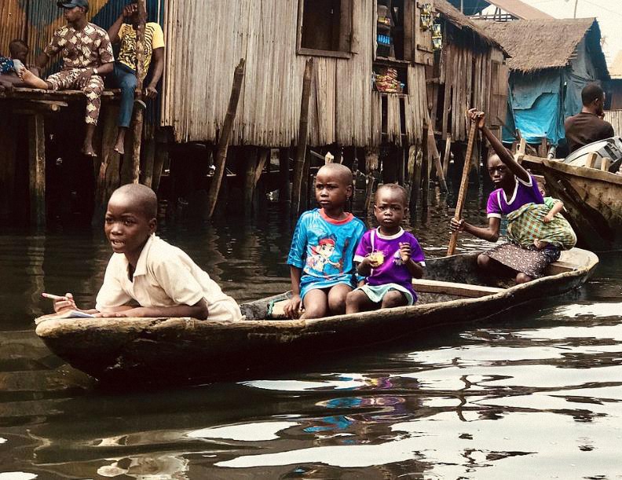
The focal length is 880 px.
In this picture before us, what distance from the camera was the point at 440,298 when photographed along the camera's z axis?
6688 mm

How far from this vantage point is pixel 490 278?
7770 millimetres

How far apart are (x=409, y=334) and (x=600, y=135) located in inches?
221

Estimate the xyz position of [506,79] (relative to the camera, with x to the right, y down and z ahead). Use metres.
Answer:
(5.19, -4.24, 23.30)

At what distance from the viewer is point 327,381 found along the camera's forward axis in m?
4.49

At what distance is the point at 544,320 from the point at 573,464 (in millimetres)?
3133

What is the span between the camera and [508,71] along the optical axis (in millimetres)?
23609

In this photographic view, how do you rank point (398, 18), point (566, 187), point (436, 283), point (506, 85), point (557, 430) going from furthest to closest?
point (506, 85)
point (398, 18)
point (566, 187)
point (436, 283)
point (557, 430)

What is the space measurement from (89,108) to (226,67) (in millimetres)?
2430

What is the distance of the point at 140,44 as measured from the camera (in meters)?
10.4

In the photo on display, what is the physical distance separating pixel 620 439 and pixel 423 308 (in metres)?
1.96

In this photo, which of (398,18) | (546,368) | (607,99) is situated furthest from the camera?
(607,99)

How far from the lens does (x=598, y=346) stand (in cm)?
539

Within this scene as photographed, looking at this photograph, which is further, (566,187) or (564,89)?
(564,89)

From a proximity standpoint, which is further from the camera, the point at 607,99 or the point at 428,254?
the point at 607,99

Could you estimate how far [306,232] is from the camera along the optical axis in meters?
5.38

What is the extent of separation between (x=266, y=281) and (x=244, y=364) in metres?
3.51

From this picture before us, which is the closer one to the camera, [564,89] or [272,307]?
[272,307]

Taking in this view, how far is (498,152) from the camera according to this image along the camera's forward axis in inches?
274

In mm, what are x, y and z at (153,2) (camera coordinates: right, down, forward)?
(-2006, -3021, 11211)

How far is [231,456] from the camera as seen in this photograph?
10.8 ft

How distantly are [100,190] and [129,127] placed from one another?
2.83ft

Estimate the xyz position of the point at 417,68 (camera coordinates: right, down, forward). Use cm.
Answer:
(187, -301, 1548)
